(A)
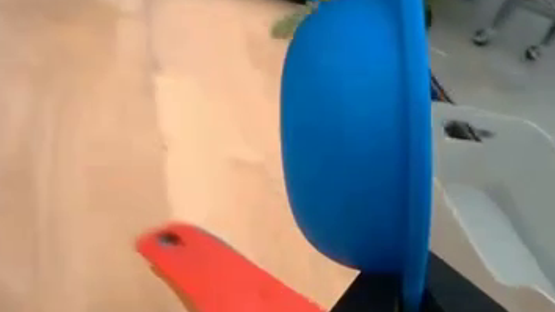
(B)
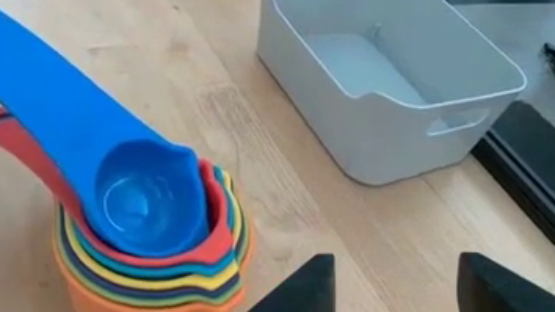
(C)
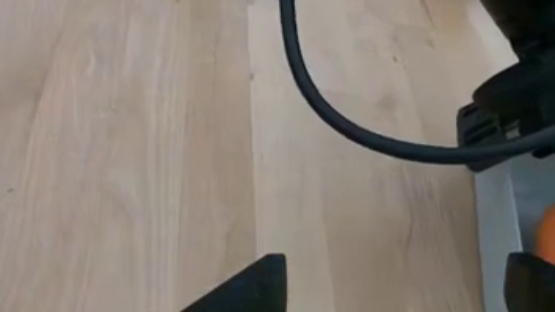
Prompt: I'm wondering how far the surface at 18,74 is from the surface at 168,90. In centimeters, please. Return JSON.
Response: {"estimate_cm": 9.7}

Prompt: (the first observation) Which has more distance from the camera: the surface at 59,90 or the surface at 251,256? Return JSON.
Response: {"estimate": "surface at 59,90"}

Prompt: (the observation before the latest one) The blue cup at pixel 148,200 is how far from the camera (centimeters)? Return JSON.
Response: {"estimate_cm": 22.5}

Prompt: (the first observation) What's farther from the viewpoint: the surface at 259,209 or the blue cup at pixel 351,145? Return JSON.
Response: {"estimate": "surface at 259,209"}

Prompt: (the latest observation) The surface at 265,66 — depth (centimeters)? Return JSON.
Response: {"estimate_cm": 42.1}

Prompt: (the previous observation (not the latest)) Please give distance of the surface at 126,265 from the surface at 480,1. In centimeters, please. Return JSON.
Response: {"estimate_cm": 289.4}

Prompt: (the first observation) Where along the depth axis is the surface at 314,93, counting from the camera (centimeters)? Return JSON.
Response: {"estimate_cm": 7.6}

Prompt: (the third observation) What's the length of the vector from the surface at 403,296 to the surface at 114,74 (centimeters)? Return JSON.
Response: {"estimate_cm": 25.6}

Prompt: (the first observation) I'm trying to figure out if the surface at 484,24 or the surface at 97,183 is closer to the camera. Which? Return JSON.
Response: {"estimate": "surface at 97,183"}

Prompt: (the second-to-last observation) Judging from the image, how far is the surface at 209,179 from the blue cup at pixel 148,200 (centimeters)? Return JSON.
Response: {"estimate_cm": 2.7}

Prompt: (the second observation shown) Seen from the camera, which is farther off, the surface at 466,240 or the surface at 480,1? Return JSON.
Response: {"estimate": "surface at 480,1"}

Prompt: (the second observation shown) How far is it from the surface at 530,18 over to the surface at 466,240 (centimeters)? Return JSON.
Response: {"estimate_cm": 280.4}

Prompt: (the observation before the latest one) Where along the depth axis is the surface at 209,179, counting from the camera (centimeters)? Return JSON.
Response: {"estimate_cm": 23.4}

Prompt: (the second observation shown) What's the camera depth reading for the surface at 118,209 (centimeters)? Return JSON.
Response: {"estimate_cm": 21.9}

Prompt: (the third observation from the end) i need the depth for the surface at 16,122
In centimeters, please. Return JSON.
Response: {"estimate_cm": 33.8}

